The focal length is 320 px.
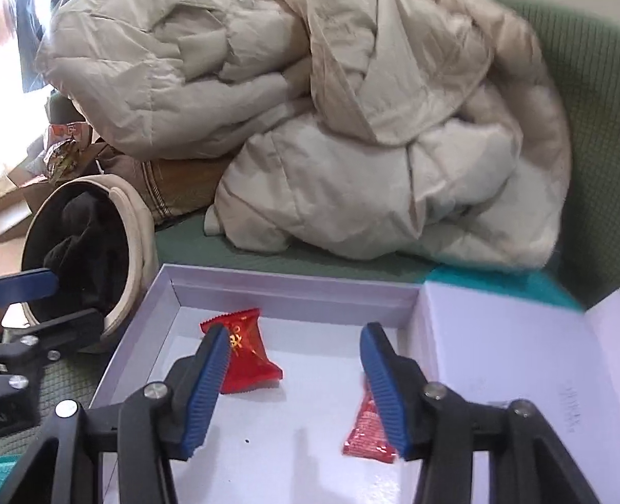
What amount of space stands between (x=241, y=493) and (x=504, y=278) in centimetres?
33.3

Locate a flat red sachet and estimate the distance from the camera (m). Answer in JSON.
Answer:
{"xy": [367, 430], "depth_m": 0.196}

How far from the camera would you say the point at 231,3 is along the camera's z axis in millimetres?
354

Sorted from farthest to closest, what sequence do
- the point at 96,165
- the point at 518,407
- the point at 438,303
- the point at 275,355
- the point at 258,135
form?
1. the point at 96,165
2. the point at 258,135
3. the point at 275,355
4. the point at 438,303
5. the point at 518,407

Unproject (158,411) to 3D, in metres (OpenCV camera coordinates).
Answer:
(-0.039, 0.042, 0.068)

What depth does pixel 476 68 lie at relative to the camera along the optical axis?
0.27m

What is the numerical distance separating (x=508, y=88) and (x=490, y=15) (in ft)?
0.29

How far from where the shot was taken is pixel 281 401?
0.731ft

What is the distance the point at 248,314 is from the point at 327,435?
0.12 metres

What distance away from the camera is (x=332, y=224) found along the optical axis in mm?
316

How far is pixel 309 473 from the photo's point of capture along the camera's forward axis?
179mm

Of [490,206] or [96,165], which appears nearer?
[490,206]

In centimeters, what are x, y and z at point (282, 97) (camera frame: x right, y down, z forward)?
(-3.1, -17.8, 33.3)

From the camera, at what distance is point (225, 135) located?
1.164 ft

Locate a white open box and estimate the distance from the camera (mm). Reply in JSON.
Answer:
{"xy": [292, 286], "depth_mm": 255}

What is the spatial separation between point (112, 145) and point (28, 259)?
0.605 feet

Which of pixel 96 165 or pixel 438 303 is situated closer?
pixel 438 303

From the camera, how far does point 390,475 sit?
0.575ft

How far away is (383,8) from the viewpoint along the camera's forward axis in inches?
11.64
